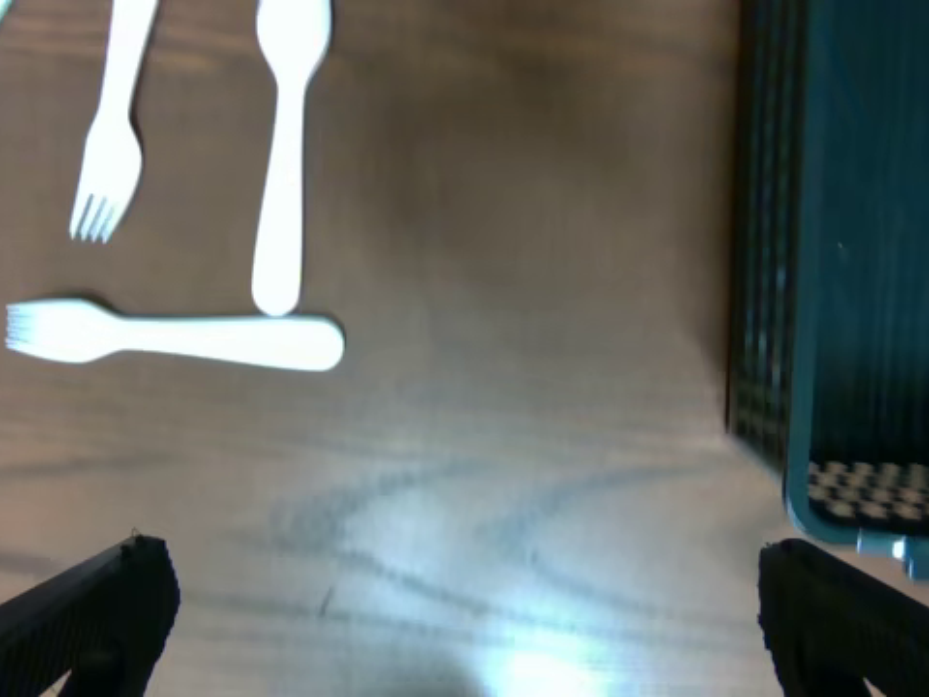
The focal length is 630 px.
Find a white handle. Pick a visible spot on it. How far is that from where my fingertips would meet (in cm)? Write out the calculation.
Where the fingertips would meet: pixel (450, 572), depth ≈ 9.5 cm
White handle: pixel (287, 341), depth ≈ 29.3 cm
Forward = object depth − fingertip depth = 29.3 − 9.5 = 19.8 cm
Right of the fingertips ≈ -7.8 cm
Down from the fingertips ≈ -3.7 cm
Distance = √(forward² + right² + down²) = √(19.8² + (-7.8)² + (-3.7)²) = 21.6 cm
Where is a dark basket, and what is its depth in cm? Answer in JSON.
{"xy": [902, 366], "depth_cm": 28.9}
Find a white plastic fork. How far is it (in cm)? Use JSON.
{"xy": [111, 151], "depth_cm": 29.0}
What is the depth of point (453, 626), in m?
0.300
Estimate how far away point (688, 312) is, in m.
0.292
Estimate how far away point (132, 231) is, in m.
0.293
